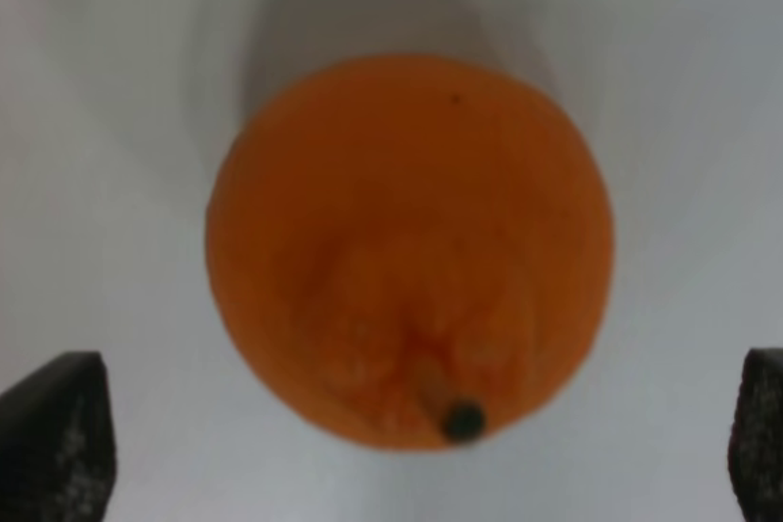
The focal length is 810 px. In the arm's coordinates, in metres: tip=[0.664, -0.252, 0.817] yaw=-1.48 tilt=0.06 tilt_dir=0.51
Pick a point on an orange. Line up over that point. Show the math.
Orange: pixel (406, 237)
Where the gripper would land: (421, 375)
Offset right in the image: about -0.002 m
Offset up in the image: about 0.017 m
Image right, in the arm's axes = (cos(yaw), sin(yaw)) = (cos(-1.48), sin(-1.48)) = (0.091, -0.996)
Image up, in the arm's axes = (-sin(yaw), cos(yaw)) = (0.996, 0.091)
Move = offset right * image right + offset up * image up = -0.002 * (0.091, -0.996) + 0.017 * (0.996, 0.091) = (0.017, 0.004) m
Goal = tip + move = (0.664, -0.252) + (0.017, 0.004) = (0.681, -0.248) m
Length of the move = sqrt(0.017^2 + 0.004^2) = 0.017 m
Lined up before the move (within 0.02 m)? 0.017 < 0.02, so yes
